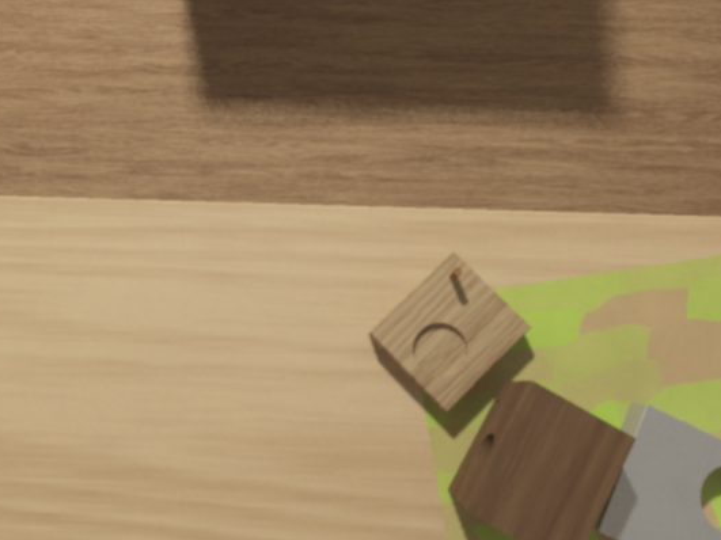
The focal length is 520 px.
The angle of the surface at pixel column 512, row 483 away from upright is 90 degrees.
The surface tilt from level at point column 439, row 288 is 0 degrees.
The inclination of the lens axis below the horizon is 77 degrees.
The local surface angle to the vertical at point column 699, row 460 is 90 degrees.
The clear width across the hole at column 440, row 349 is 3.1 cm.
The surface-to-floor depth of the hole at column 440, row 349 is 0.3 cm.
